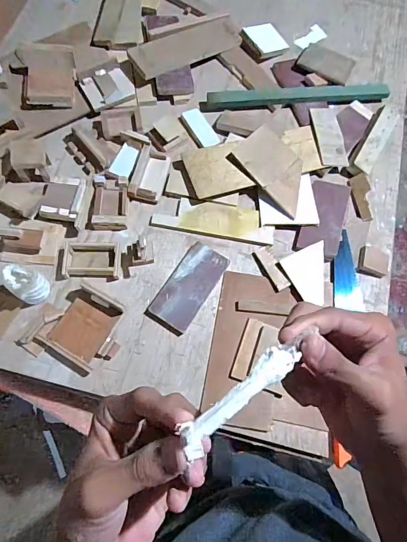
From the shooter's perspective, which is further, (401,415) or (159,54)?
(159,54)

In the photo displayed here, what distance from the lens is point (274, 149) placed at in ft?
2.867

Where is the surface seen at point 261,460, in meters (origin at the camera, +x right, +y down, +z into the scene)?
(0.078, 0.253, 0.488)

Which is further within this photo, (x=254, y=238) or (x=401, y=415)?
(x=254, y=238)

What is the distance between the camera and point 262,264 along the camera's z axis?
829mm

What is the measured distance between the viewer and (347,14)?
116.7 centimetres

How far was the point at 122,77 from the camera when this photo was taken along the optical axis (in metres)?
0.957

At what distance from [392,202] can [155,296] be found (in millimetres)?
639

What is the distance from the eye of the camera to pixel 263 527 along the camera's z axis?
32.5cm

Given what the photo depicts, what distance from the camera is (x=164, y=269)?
816 millimetres

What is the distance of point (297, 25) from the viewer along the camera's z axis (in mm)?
1124

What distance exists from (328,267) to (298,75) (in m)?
0.570

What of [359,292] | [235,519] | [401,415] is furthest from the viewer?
[359,292]

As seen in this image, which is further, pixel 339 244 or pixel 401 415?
pixel 339 244

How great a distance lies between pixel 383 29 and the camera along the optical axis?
1157 millimetres

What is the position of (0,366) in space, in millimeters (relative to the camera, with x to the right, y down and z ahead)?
(-420, 197, 754)

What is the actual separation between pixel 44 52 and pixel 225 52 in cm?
47.6

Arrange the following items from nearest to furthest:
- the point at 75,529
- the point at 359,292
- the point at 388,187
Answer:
the point at 75,529
the point at 359,292
the point at 388,187

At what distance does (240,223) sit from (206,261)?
129mm

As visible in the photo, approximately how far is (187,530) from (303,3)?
1404mm

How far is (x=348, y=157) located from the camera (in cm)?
92.6

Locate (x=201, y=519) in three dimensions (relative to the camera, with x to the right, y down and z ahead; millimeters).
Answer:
(-2, 237, 348)

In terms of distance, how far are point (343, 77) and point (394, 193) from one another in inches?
14.04
